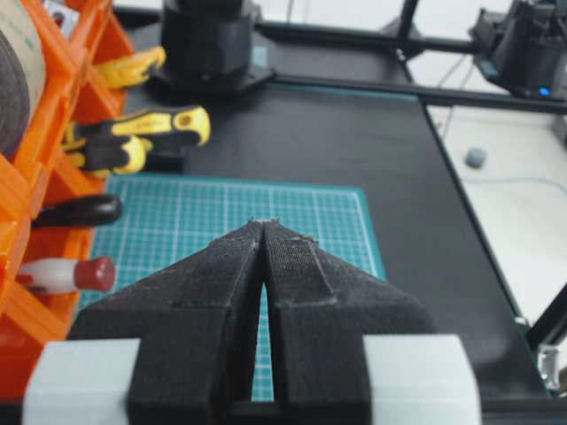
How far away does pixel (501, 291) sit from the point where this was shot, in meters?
0.556m
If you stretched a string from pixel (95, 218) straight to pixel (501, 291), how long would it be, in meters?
0.408m
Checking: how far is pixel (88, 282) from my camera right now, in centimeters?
29.4cm
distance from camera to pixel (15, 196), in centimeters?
21.3cm
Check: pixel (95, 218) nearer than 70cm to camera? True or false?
true
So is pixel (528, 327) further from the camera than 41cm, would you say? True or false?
true
